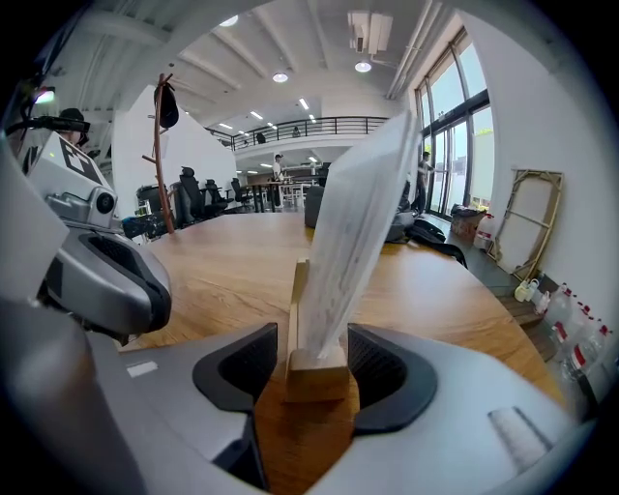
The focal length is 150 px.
- Where along the depth axis is the point at column 243, row 127, counting from the camera?
A) 4.32 m
B) 2.62 m
C) 7.11 m
D) 11.72 m
- A
- how far the point at column 243, row 127 from the point at column 431, row 189
A) 4.18 m
B) 6.70 m
C) 2.61 m
D) 10.73 m
- B
- Which one is closer up, the point at column 330, row 138 or the point at column 431, row 218?
A) the point at column 330, row 138
B) the point at column 431, row 218
- B
- Is it more than 0.3 m from the camera to the point at column 255, row 277?
A) Yes
B) No
- B
- Depth of the point at column 431, row 189 from the viewer?
A) 6.88 m
B) 3.12 m
C) 4.63 m
- B
- Where along the depth axis is the point at column 216, row 151, counting from the camera?
A) 4.91 m
B) 3.41 m
- B
- If I'm looking through this camera, how far away is the point at column 206, row 160?
A) 3.11 m
B) 6.37 m
C) 1.52 m
- A
